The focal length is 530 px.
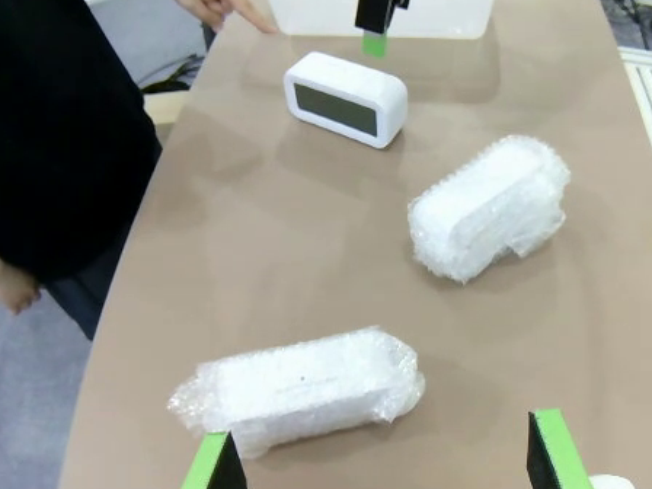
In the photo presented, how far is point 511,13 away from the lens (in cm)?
71.5

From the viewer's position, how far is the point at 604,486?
0.325 feet

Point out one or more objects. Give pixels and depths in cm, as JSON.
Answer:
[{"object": "clock", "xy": [345, 99], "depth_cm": 55.5}, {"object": "roll", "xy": [297, 392], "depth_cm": 36.7}]

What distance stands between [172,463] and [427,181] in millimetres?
380

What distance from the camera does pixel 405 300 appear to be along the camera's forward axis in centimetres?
48.3

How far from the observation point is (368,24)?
448 millimetres

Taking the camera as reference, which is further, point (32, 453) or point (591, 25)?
point (32, 453)

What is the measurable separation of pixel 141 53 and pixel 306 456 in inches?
96.45

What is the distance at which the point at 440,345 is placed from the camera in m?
0.45

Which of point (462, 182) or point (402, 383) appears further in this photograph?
point (462, 182)

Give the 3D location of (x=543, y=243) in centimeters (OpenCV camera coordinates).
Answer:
(21.6, -0.3, 49.8)

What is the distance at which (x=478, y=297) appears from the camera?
47.4 cm

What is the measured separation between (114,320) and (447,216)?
345 millimetres

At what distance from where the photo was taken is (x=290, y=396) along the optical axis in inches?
14.42

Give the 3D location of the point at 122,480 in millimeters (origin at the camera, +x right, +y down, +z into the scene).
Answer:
(-189, 208, 422)

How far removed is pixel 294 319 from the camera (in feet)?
1.60

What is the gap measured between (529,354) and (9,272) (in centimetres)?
64.6

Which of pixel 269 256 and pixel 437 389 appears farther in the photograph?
pixel 269 256
